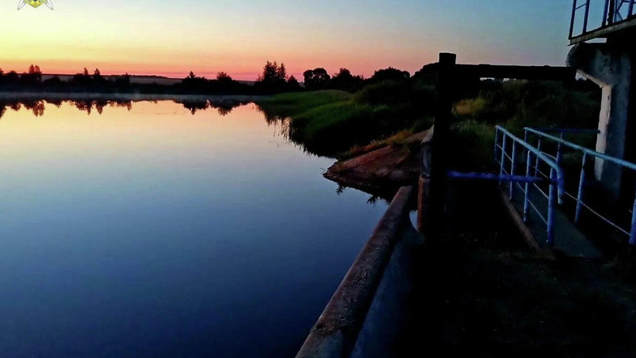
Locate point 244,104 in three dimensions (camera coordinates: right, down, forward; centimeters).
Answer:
(-1084, -1101, 6921)

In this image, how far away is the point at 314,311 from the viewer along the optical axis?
21.6ft

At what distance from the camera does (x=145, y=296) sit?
6.96m

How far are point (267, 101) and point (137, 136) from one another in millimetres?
43952

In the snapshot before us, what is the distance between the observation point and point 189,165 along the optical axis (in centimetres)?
1820

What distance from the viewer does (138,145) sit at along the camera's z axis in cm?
2328

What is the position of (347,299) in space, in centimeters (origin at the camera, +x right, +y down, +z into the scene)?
(22, 88, 339)

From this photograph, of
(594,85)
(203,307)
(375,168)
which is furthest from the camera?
(594,85)

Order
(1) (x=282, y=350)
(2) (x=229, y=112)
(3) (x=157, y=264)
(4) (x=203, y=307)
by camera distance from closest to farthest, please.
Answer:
1. (1) (x=282, y=350)
2. (4) (x=203, y=307)
3. (3) (x=157, y=264)
4. (2) (x=229, y=112)

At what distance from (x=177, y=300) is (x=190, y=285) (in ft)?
1.60

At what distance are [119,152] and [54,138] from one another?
7.32 meters

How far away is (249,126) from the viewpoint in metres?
34.9

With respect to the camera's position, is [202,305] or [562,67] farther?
[202,305]

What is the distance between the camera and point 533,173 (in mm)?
10188

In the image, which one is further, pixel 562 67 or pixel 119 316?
pixel 119 316

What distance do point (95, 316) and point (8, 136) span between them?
25695mm

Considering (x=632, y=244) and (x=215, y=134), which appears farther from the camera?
(x=215, y=134)

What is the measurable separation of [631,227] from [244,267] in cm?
575

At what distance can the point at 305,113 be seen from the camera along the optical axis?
123 feet

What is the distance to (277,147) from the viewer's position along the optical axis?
23994 mm

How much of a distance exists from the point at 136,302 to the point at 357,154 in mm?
12910

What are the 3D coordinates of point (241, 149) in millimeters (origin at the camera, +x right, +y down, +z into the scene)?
(-3788, -1439, 23069)

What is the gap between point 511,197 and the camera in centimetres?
831
